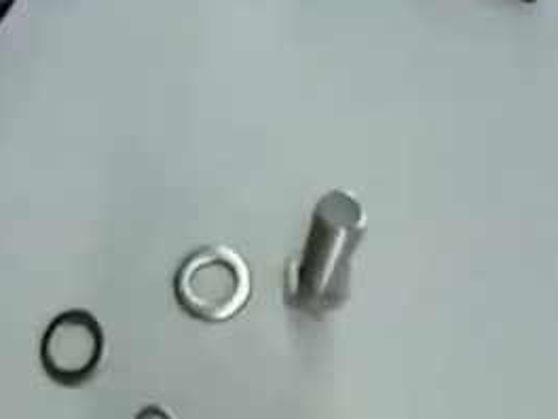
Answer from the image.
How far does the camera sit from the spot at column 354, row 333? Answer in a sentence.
The spot at column 354, row 333 sits 197 mm from the camera.
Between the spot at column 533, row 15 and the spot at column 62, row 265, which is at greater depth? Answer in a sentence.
Comparing the spot at column 533, row 15 with the spot at column 62, row 265, the object at greater depth is the spot at column 533, row 15.
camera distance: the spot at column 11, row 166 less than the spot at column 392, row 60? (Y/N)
Y
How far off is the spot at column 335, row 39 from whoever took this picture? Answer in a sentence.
The spot at column 335, row 39 lies at roughly 311 mm from the camera.
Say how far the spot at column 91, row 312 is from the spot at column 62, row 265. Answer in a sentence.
The estimated distance from the spot at column 62, row 265 to the spot at column 91, row 312 is 32 mm.
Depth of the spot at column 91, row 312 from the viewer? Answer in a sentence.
The camera sees the spot at column 91, row 312 at a depth of 195 mm.
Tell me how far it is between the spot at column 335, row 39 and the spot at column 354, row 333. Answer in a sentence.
The direct distance between the spot at column 335, row 39 and the spot at column 354, row 333 works out to 215 mm.
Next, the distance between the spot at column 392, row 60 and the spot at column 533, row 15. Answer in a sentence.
The direct distance between the spot at column 392, row 60 and the spot at column 533, row 15 works out to 223 mm.
